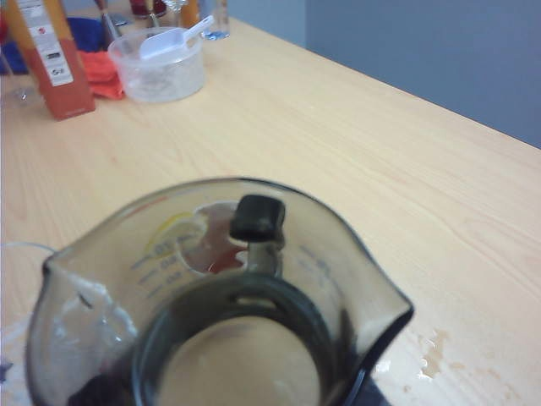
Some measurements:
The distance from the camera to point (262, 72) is 722mm.
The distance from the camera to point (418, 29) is 1599mm.
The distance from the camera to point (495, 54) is 1350mm.
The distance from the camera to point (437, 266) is 378mm.
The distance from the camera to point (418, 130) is 555mm.
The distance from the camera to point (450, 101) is 1585mm.
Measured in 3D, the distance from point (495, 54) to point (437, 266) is 1286mm.
